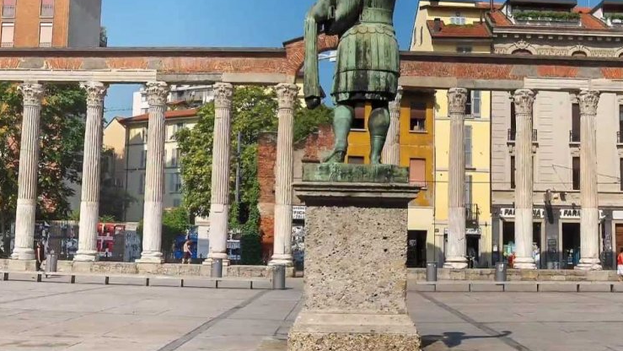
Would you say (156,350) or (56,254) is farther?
(56,254)

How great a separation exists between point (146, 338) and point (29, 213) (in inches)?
900

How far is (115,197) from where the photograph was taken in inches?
2829

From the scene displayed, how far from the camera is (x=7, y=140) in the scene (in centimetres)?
4360

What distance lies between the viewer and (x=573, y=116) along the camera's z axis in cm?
4704

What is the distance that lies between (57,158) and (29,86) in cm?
1259

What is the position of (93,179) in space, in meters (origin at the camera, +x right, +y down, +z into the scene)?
(-9.56, 0.17, 32.12)

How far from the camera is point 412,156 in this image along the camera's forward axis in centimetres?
4609

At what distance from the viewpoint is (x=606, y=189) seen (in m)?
46.2

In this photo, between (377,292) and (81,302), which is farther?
(81,302)

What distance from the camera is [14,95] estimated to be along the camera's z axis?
43.4m

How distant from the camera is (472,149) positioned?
46.7 m

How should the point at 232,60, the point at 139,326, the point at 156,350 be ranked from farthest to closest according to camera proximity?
the point at 232,60
the point at 139,326
the point at 156,350

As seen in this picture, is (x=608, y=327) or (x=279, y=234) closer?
(x=608, y=327)

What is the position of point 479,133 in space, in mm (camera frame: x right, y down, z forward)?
(10544, -2633, 47000)

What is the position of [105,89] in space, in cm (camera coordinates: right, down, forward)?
(-933, -392, 3322)

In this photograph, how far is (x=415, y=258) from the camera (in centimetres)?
4599

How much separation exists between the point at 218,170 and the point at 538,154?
2327cm

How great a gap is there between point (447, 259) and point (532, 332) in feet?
60.1

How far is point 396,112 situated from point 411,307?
15522 millimetres

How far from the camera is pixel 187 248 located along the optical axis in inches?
1417

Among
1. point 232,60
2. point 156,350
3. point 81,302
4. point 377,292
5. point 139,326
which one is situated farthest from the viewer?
point 232,60

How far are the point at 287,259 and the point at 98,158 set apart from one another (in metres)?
9.53
